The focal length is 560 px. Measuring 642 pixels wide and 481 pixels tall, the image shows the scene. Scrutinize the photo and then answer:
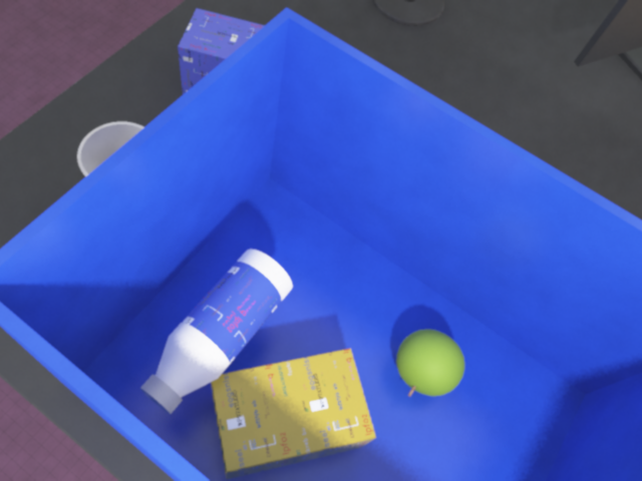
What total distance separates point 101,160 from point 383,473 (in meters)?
0.397

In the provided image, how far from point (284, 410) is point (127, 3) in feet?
6.141

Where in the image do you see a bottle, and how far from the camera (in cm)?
(218, 329), 41.9 cm

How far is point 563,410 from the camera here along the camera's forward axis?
0.541m

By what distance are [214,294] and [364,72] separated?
0.674ft

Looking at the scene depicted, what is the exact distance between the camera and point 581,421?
1.709 ft

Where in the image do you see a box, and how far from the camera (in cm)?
(290, 412), 44.1 cm

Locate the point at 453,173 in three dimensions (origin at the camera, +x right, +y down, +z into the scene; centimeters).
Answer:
(10.3, -5.2, 44.1)

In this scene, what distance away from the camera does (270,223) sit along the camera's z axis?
587 mm

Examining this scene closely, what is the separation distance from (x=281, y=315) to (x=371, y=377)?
103mm

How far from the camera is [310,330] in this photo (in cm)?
53.9

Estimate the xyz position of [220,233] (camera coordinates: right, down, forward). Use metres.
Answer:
(-0.105, -0.007, 0.573)

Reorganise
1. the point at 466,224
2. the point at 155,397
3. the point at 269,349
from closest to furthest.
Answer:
the point at 155,397 → the point at 466,224 → the point at 269,349

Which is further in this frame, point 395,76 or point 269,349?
point 269,349

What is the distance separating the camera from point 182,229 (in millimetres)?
490

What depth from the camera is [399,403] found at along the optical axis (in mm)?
519

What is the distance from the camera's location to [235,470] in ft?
1.363

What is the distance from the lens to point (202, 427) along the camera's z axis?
1.583 feet

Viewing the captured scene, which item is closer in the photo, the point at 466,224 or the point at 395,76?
the point at 395,76
